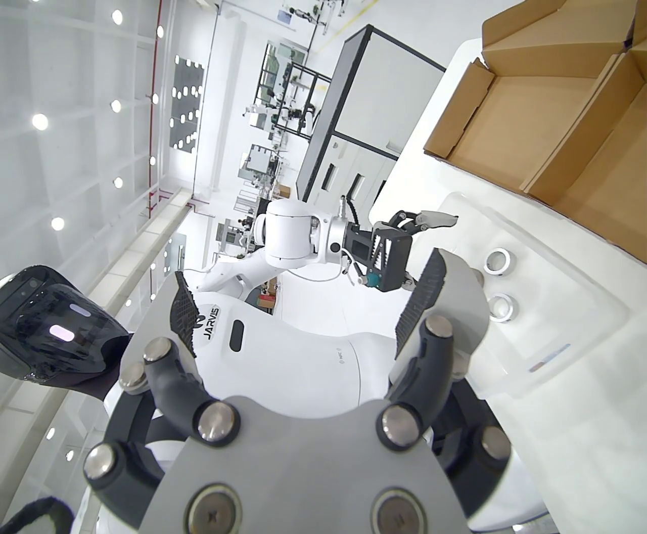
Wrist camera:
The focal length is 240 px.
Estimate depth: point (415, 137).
about 76.7 cm
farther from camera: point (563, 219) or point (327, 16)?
point (327, 16)
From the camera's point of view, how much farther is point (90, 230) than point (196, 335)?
about 384.1 cm
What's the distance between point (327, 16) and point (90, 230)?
about 563.6 cm
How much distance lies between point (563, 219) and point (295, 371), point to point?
about 50.5 cm
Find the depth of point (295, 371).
about 44.6 cm
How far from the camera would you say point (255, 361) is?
about 42.8 cm
